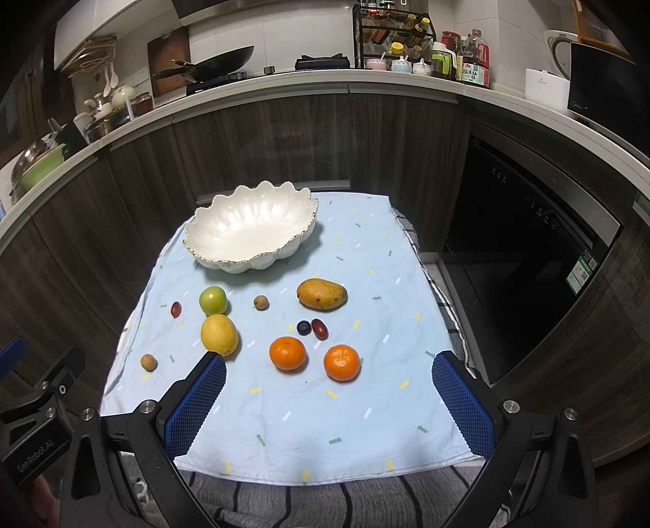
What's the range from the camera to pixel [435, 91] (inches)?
22.1

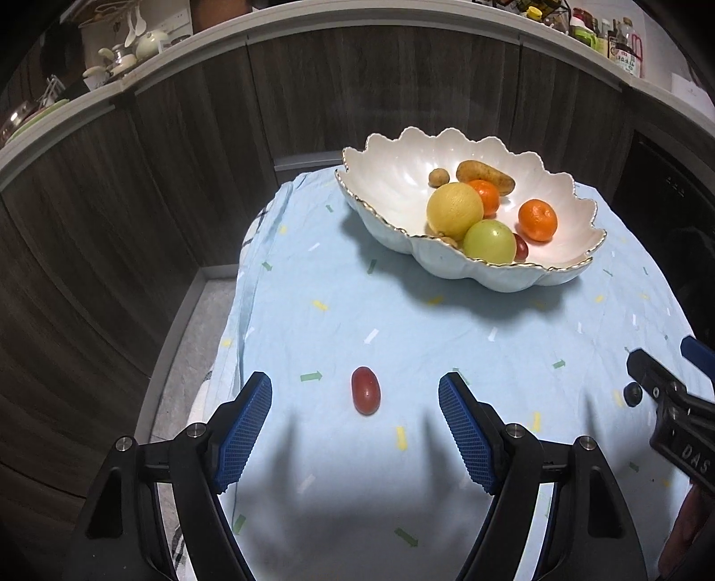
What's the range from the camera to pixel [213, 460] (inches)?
2.4

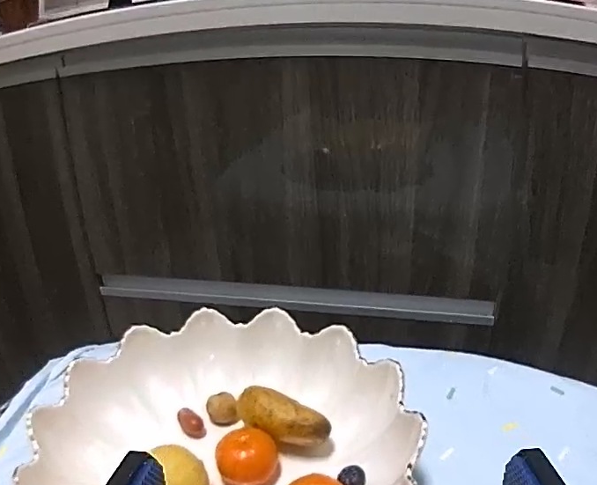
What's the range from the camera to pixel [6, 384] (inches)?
38.9

